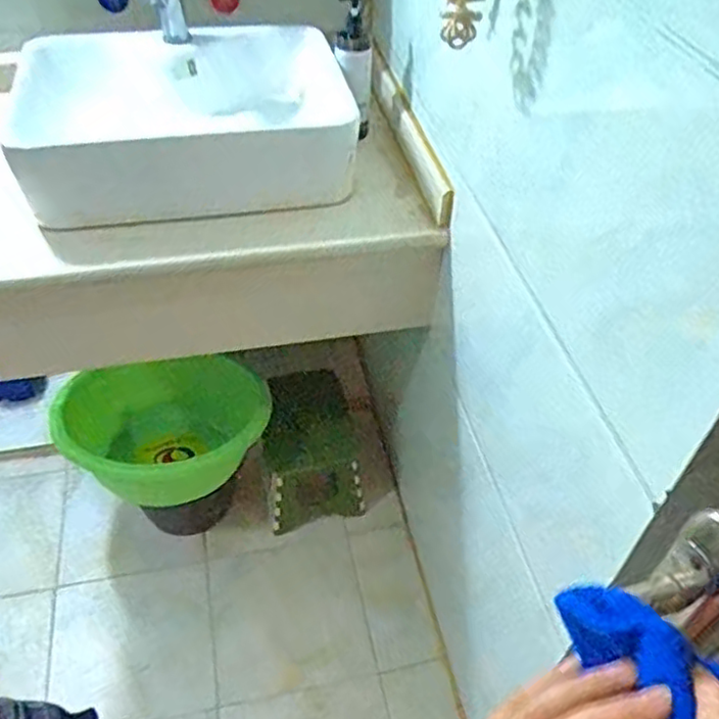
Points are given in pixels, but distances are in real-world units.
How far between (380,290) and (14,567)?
0.99 meters

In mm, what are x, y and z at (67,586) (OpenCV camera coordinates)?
(-588, 460, 1391)

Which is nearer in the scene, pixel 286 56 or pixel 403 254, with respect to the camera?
pixel 403 254

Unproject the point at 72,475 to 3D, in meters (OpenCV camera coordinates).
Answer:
(-0.623, 0.252, 1.498)

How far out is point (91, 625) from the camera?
1.39 metres

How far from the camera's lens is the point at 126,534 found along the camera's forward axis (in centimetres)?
144.5

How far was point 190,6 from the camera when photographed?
3.546 feet

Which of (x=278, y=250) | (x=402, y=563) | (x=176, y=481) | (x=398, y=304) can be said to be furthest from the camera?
(x=402, y=563)

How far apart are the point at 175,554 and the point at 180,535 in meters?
0.04

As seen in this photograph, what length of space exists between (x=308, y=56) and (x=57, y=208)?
0.49 m

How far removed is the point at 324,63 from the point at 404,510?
34.99 inches

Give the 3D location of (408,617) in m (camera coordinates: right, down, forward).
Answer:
(0.093, 0.496, 1.314)

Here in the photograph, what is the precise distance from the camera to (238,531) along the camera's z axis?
1449 mm

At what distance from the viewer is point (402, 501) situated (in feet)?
4.83

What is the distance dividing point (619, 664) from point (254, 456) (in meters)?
1.21

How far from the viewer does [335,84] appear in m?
1.26

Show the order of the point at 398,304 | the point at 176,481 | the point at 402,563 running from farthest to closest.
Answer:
the point at 402,563, the point at 176,481, the point at 398,304

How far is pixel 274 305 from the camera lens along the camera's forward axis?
1.03 m

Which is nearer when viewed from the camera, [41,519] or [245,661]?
[245,661]

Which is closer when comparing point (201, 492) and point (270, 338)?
point (270, 338)

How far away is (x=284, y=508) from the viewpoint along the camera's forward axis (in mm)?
1454

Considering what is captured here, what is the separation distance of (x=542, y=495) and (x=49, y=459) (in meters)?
1.13

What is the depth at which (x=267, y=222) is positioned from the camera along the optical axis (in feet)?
3.21
